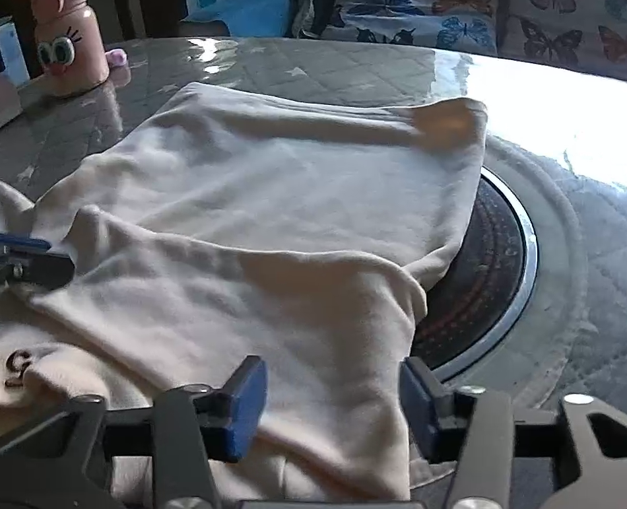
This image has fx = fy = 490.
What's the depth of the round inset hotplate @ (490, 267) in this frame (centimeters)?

24.0 cm.

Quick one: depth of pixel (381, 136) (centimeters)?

34.7 cm.

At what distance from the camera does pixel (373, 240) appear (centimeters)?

26.2 cm.

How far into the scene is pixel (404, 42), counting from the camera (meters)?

1.426 m.

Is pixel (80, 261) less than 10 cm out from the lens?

No.

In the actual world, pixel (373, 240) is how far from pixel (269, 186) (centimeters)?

8.6 cm.

